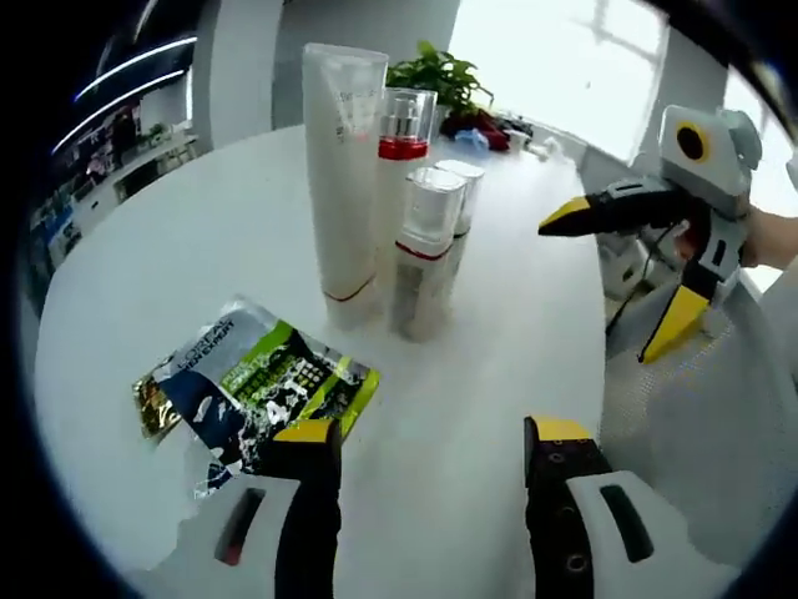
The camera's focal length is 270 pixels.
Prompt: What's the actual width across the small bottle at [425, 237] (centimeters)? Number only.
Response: 2.8

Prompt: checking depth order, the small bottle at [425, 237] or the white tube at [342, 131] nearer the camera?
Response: white tube

